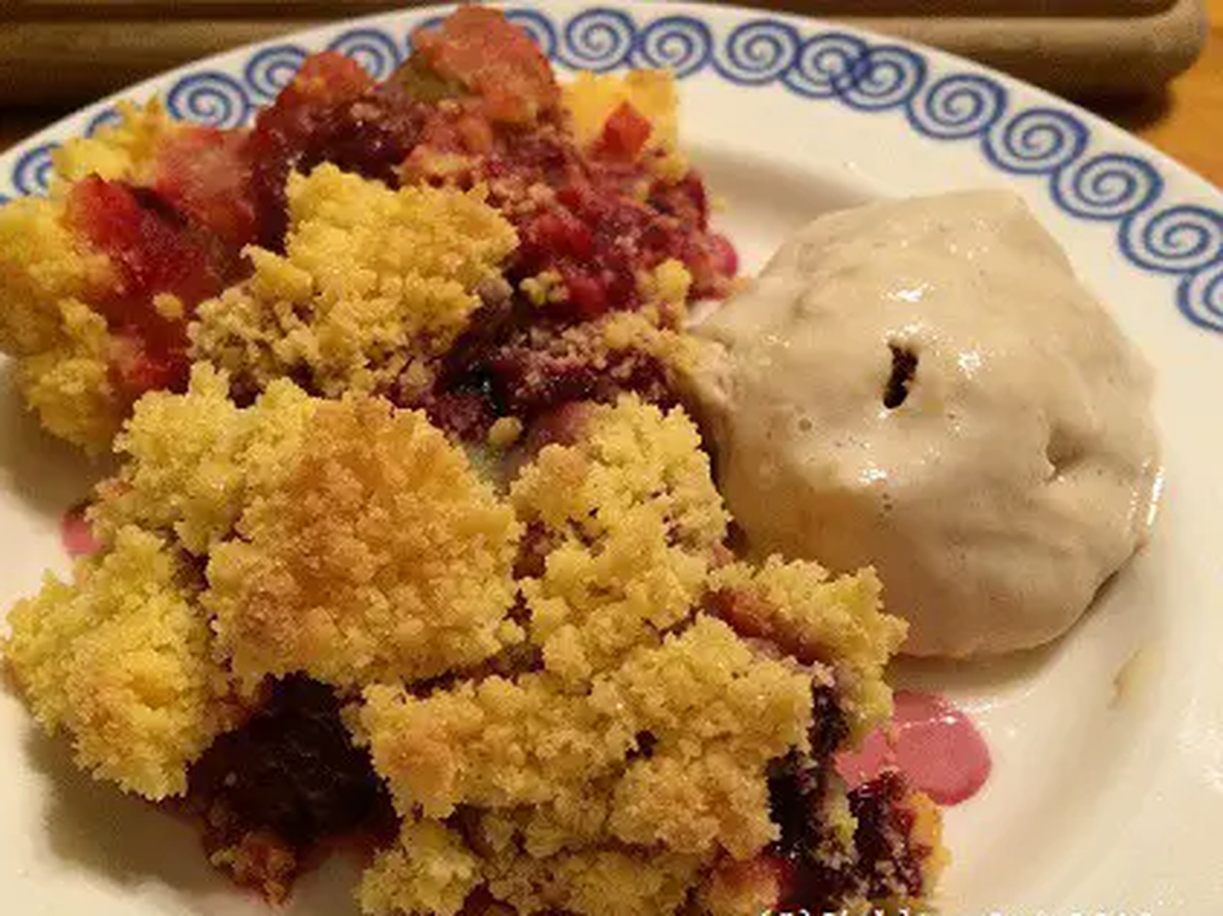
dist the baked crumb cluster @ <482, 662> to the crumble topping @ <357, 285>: 60 mm
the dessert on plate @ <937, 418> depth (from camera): 306 mm
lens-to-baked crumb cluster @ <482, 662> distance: 279 mm
